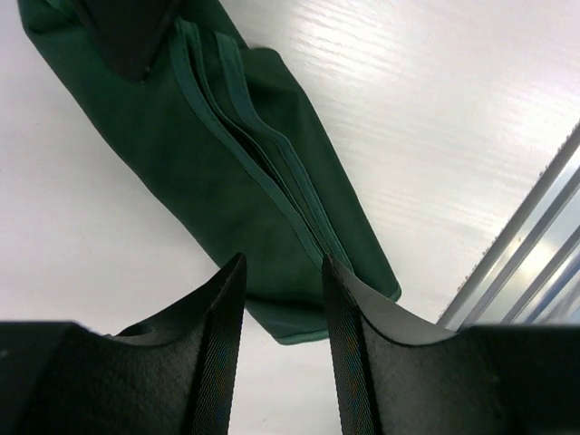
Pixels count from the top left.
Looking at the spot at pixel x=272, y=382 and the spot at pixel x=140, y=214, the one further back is the spot at pixel x=272, y=382.
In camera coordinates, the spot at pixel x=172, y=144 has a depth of 6.8 in.
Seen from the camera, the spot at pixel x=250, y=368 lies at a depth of 10.9 in.
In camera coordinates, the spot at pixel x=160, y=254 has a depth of 8.6 in.
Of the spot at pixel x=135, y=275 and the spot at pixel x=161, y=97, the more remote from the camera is the spot at pixel x=135, y=275.
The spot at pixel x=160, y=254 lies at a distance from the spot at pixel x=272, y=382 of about 5.7 in.
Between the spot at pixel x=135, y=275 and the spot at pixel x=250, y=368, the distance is 4.6 in.
